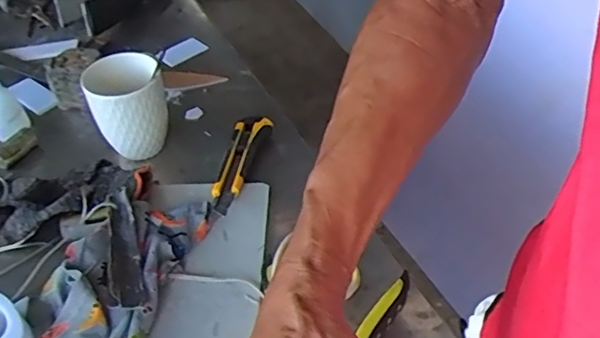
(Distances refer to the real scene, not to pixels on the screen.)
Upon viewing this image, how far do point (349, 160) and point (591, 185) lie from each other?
0.425 feet

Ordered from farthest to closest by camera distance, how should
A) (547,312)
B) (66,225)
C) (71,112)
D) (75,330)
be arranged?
1. (71,112)
2. (66,225)
3. (75,330)
4. (547,312)

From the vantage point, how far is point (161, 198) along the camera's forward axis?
0.606 metres

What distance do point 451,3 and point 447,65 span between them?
4.1 centimetres

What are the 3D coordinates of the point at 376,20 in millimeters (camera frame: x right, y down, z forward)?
(50, -96, 367)

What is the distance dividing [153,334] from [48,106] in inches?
16.16

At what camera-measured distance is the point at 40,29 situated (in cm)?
85.4

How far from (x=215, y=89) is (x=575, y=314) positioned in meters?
0.586

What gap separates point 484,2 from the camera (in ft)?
1.225

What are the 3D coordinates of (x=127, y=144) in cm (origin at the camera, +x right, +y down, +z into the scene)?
(-19.2, -2.7, 62.9)

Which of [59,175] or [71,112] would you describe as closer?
[59,175]

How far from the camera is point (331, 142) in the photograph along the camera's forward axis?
1.112 feet

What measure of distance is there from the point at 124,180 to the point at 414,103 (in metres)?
0.369

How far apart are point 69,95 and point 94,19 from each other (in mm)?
173

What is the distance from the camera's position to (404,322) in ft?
1.632

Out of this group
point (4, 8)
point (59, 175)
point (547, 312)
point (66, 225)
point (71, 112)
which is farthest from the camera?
point (4, 8)

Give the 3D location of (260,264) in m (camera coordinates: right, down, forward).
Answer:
(-0.038, 0.091, 0.544)

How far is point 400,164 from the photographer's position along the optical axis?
0.348m

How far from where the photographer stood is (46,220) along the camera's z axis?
1.832 ft

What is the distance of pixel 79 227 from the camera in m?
0.559

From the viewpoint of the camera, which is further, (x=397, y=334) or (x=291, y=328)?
(x=397, y=334)

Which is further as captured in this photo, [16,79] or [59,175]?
[16,79]

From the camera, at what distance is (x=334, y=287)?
0.991 feet
